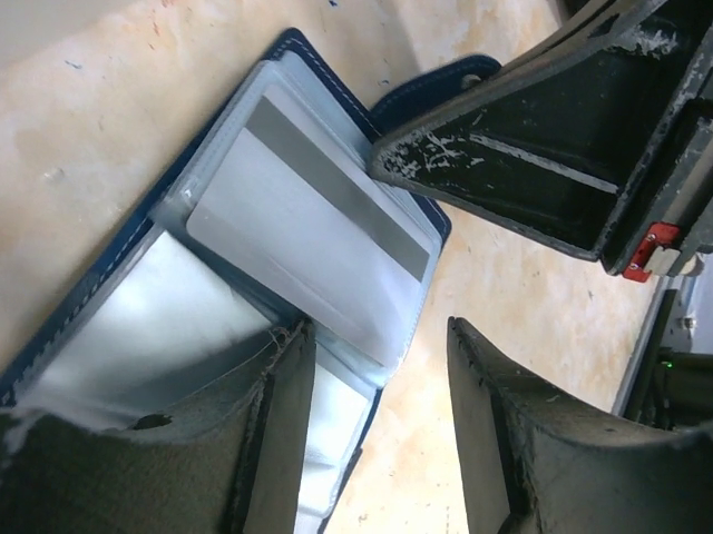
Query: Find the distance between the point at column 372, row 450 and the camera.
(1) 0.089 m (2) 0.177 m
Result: 2
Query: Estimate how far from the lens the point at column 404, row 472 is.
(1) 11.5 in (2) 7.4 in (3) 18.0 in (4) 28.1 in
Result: 2
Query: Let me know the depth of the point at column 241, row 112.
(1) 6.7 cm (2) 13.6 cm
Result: 2
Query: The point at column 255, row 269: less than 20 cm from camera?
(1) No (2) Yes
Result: 2
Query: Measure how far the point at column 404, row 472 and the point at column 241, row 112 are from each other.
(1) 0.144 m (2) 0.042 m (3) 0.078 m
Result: 1
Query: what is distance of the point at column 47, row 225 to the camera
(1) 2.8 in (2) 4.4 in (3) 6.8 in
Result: 2
